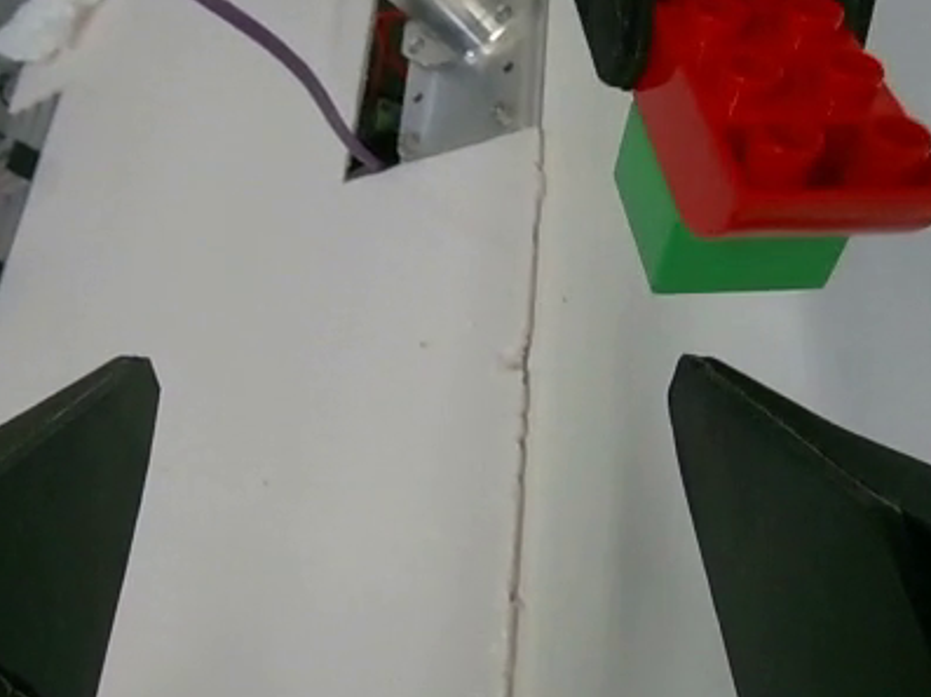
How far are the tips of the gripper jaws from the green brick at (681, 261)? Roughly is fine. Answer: It's 5 cm.
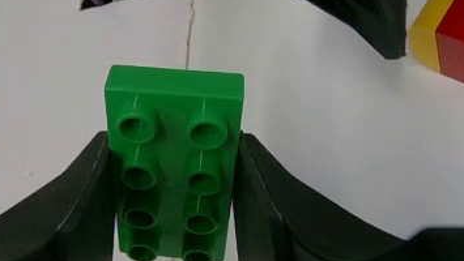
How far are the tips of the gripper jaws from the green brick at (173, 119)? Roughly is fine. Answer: It's 3 cm.
